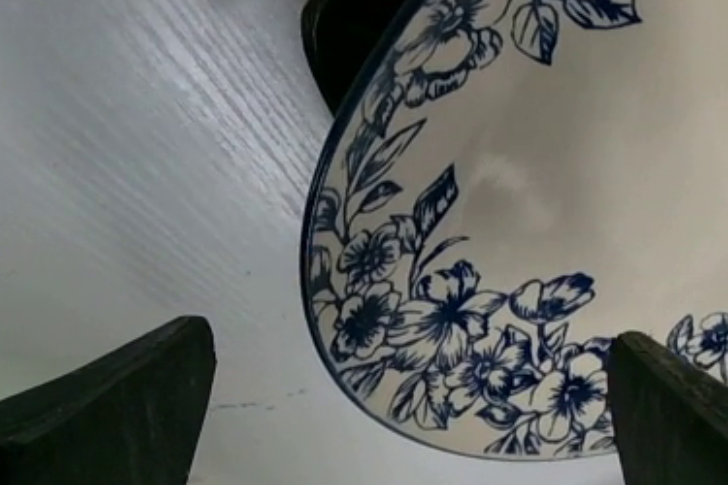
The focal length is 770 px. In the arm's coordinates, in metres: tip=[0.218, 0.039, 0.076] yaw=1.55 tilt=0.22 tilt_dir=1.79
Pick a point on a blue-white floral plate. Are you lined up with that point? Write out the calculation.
Blue-white floral plate: at (719, 96)
Where the gripper would land: (385, 244)
Error right in the image ≈ 0.082 m
Error up in the image ≈ 0.016 m
Image right, in the arm's axes = (cos(yaw), sin(yaw)) = (cos(1.55), sin(1.55)) = (0.021, 1.000)
Image up, in the arm's axes = (-sin(yaw), cos(yaw)) = (-1.000, 0.021)
Move = error right · image right + error up · image up = 0.082 · (0.021, 1.000) + 0.016 · (-1.000, 0.021) = (-0.014, 0.082) m
Target = tip + move = (0.218, 0.039) + (-0.014, 0.082) = (0.204, 0.121) m
Length of the move = √((-0.014)² + 0.082²) = 0.083 m
Lined up (within 0.02 m)? 0.083 ≥ 0.02, so no
